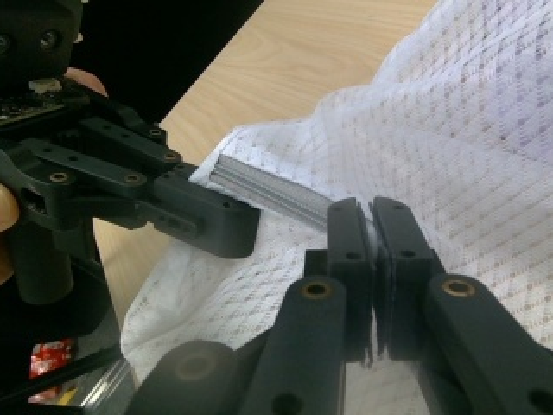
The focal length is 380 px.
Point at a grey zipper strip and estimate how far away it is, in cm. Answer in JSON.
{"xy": [270, 192], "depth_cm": 13.3}
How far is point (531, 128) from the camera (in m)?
0.149
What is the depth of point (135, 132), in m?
0.168
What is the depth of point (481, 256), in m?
0.149
